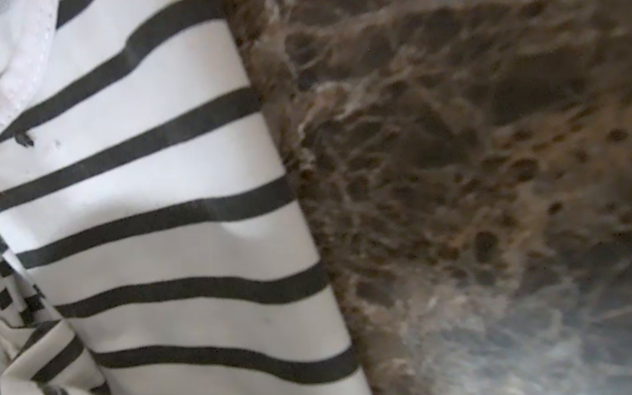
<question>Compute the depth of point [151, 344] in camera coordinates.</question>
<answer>approx. 13 cm</answer>
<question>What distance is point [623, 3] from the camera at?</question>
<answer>approx. 9 cm</answer>
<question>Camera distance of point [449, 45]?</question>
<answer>approx. 10 cm</answer>
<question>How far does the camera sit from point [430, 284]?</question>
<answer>approx. 11 cm</answer>
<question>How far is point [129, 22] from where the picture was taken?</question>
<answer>approx. 10 cm</answer>
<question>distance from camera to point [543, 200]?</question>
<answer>approx. 10 cm</answer>
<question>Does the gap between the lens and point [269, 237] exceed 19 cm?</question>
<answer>nope</answer>
